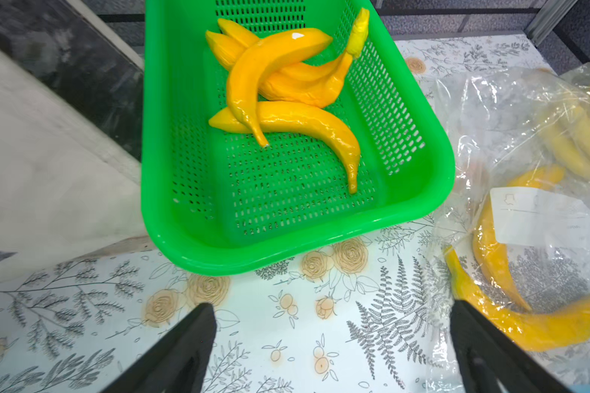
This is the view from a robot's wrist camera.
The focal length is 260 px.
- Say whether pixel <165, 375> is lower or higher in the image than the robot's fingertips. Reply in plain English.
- In the image, pixel <165, 375> appears lower than the robot's fingertips.
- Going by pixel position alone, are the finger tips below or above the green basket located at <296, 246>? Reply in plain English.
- The finger tips appear below the green basket located at <296, 246> in the photo.
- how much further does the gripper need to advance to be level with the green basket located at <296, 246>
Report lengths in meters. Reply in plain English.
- Only counting the approach direction, the green basket located at <296, 246> is forward of the fingertip plane by 0.086 meters.
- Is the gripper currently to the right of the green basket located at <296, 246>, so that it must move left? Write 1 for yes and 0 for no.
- 1
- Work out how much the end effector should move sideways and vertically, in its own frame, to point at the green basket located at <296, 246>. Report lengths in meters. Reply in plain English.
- To line the gripper up with the green basket located at <296, 246> in its own frame, it should move 0.025 meters to the left and 0.049 meters down.
